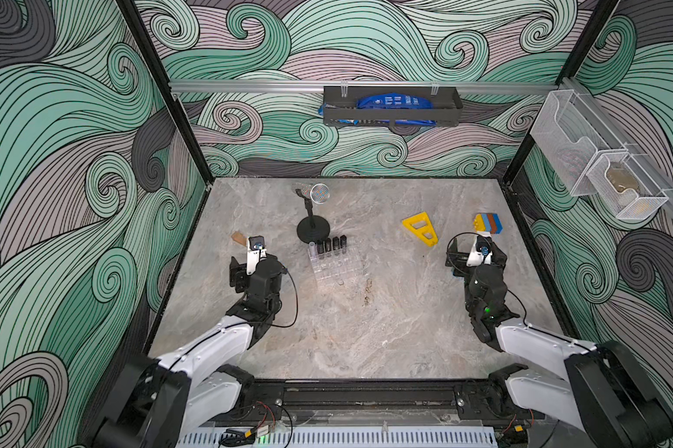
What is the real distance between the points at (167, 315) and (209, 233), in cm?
28.1
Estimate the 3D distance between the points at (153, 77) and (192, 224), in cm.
49.9
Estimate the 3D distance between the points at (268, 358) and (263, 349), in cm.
2.6
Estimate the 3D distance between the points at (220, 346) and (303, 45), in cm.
78.6
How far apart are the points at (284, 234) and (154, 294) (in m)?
0.42
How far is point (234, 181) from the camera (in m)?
1.22
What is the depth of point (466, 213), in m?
1.13
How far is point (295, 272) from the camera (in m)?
0.97
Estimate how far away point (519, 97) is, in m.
1.02
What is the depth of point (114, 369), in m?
0.77
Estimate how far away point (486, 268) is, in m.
0.67
